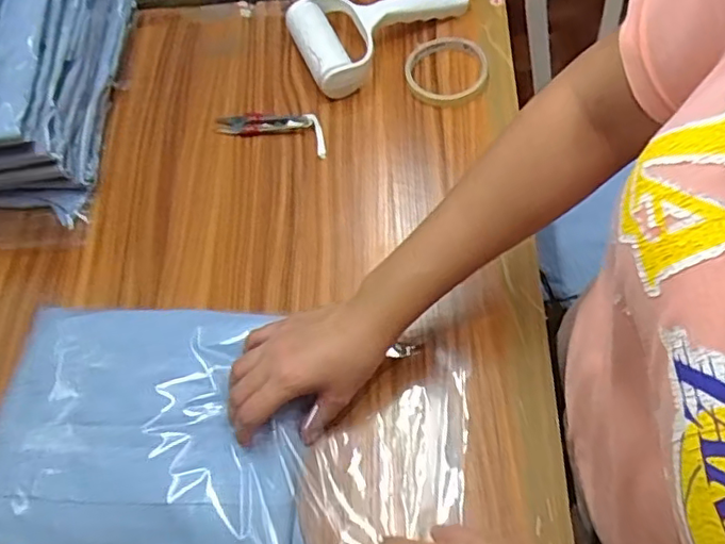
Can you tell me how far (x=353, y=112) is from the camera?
2.130ft

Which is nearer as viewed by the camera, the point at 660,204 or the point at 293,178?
the point at 660,204

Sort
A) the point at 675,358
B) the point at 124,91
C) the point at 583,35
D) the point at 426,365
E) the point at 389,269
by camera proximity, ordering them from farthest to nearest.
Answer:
the point at 583,35 > the point at 124,91 > the point at 426,365 > the point at 389,269 > the point at 675,358

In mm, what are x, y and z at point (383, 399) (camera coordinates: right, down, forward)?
(19, 106, 521)

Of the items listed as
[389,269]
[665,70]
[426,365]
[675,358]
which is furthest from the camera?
[426,365]

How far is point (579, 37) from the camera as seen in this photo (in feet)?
6.762

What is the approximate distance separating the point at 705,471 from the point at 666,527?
0.129 meters

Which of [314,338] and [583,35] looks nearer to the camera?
[314,338]

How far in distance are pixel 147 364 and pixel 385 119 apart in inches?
12.66

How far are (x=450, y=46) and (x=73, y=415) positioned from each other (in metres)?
0.500

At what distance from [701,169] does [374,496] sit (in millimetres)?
357

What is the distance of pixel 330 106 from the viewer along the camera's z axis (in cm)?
65.5

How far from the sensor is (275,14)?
0.737 meters

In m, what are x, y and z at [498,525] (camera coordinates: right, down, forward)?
(0.100, 0.184, 0.446)

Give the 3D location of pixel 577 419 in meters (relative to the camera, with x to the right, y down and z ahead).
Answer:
(0.141, 0.097, 0.395)

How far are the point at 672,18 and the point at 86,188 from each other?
1.814 feet

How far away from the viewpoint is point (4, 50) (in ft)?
1.959

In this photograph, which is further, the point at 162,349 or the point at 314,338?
the point at 162,349

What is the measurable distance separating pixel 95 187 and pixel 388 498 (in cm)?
42.3

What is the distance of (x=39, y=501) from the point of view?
1.606ft

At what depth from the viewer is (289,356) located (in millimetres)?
457

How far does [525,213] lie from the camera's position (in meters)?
0.417

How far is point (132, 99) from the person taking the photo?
0.718m
